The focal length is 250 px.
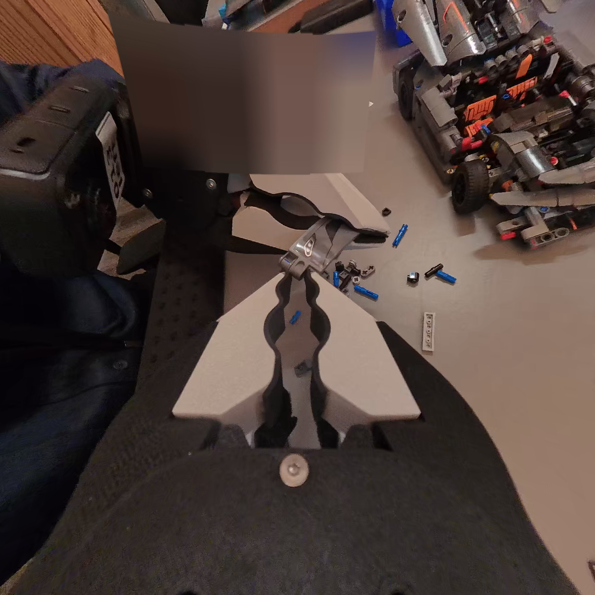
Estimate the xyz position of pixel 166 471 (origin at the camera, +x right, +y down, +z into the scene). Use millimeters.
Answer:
(-26, 34, 49)

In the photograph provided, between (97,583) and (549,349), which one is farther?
(549,349)

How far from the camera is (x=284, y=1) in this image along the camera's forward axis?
0.51 m

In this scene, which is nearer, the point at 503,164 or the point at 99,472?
the point at 99,472

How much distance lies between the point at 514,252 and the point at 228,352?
0.25m

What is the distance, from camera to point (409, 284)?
9.02 inches

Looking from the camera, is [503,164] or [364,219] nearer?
[364,219]

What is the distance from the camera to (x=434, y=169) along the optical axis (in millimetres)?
267

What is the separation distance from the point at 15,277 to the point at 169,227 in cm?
17.3

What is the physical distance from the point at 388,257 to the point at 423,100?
0.515ft

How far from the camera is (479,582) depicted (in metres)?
0.04

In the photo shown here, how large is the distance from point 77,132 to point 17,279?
0.23 m

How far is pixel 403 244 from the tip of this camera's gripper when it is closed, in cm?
14.5

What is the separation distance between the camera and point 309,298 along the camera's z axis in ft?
0.41

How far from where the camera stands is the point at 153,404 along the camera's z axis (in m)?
0.07

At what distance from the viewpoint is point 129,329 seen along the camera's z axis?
300 mm

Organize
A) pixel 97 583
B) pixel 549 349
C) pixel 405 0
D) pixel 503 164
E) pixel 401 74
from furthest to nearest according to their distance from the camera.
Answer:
pixel 401 74 > pixel 405 0 > pixel 503 164 > pixel 549 349 > pixel 97 583

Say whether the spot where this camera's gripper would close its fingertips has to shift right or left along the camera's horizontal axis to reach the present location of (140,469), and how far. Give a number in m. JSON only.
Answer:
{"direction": "left", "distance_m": 0.034}

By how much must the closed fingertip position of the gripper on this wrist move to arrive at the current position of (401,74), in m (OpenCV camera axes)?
(0.121, -0.245, 0.138)

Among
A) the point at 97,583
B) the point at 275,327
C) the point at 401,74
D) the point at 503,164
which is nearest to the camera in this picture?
the point at 97,583

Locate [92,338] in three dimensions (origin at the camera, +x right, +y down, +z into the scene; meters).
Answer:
(-0.213, 0.042, 0.260)

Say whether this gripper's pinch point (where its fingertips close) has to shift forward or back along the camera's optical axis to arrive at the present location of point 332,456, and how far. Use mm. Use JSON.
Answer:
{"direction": "back", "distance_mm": 101}

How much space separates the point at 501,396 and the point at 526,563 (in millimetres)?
172

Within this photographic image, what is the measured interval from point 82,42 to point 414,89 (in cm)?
59.7

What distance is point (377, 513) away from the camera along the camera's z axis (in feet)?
0.14

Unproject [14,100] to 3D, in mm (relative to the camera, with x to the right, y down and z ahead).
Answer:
(-271, -189, 239)

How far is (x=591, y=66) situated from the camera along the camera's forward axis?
20.0cm
